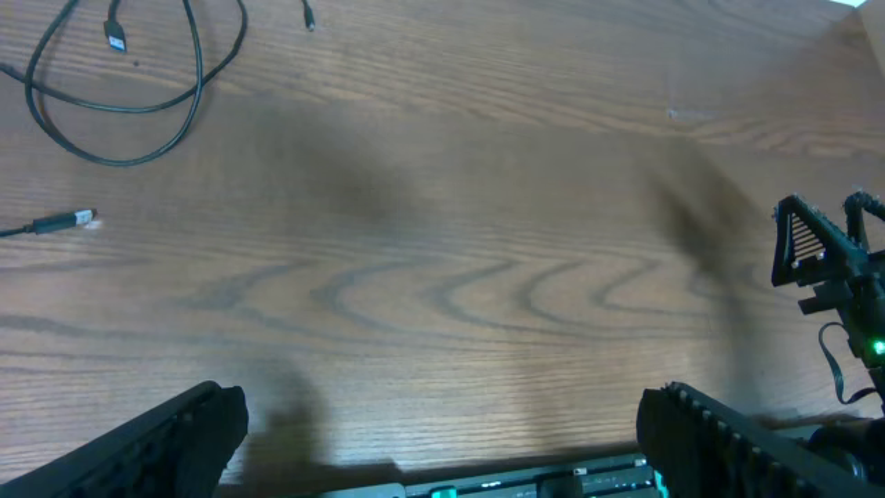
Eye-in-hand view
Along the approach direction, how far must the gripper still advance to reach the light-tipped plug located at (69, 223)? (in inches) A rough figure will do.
11 in.
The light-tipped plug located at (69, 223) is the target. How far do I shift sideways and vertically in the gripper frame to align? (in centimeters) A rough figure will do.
It's 33 cm left and 8 cm down in the gripper's frame.
